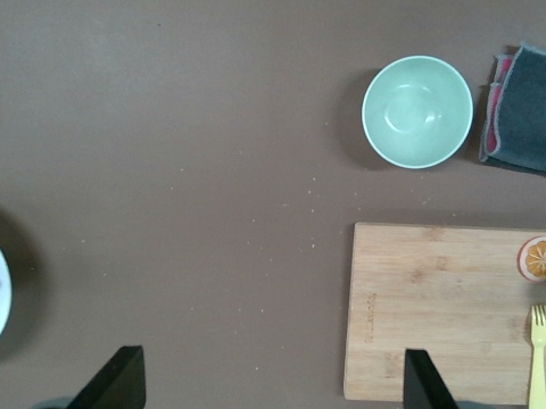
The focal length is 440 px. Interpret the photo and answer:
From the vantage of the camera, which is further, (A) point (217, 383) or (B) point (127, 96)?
(A) point (217, 383)

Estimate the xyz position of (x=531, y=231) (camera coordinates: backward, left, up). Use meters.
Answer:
(-0.515, -0.318, -0.033)

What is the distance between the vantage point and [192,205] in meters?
0.55

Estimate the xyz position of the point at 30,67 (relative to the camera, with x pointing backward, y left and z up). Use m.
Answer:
(-0.537, 0.285, 0.162)

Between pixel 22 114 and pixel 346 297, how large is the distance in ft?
1.49

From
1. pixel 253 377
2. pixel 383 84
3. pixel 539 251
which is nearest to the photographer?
pixel 383 84

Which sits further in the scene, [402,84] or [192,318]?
[192,318]

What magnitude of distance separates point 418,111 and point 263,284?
284mm

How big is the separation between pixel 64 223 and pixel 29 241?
0.174 feet

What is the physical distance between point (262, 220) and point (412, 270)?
196 mm

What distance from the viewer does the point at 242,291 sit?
0.57 meters

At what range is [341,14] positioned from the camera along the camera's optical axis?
0.50 m

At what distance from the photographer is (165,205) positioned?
55.6cm

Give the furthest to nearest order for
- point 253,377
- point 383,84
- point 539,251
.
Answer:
1. point 253,377
2. point 539,251
3. point 383,84

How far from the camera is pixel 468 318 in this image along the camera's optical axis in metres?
0.54

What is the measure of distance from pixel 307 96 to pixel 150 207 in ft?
0.78

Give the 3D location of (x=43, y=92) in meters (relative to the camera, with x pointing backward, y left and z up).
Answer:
(-0.541, 0.271, 0.133)

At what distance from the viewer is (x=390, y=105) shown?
1.633 feet

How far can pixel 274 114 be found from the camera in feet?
1.72

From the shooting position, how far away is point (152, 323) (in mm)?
587

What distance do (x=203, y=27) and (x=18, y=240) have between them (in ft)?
1.16

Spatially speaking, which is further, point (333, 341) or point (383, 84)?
point (333, 341)

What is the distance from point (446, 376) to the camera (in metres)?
0.56
